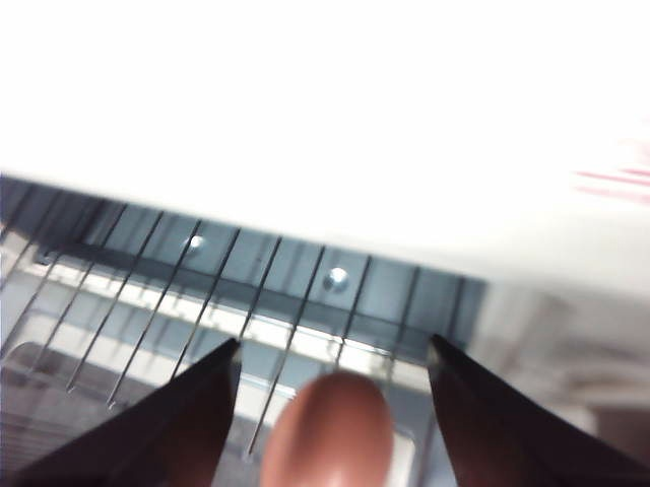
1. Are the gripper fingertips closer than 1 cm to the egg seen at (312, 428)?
no
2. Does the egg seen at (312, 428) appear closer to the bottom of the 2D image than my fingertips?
yes
